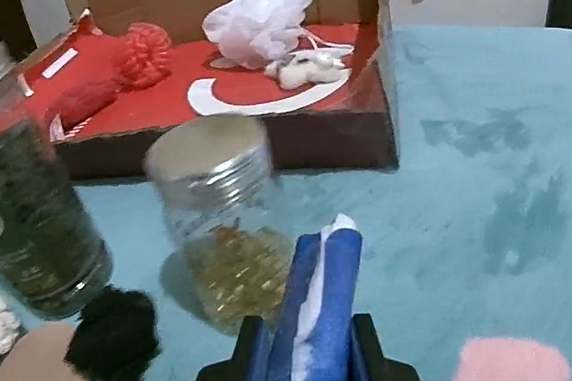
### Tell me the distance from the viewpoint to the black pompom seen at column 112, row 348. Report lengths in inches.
5.7in

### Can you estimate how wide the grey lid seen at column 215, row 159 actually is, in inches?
1.6in

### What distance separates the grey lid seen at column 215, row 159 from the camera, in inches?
5.0in

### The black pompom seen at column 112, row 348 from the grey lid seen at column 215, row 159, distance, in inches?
3.2in

